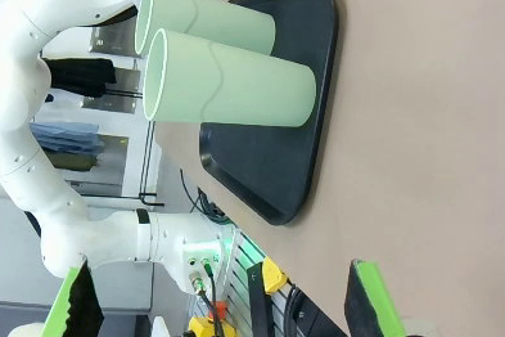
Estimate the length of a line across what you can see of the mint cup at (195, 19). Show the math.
Real size ≈ 16.7 cm
Opposite edges: (136, 19), (273, 19)
Apparent size = 273 - 136 = 137 px
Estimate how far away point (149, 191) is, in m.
4.485
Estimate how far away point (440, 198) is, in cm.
29.2
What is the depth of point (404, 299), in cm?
31.0
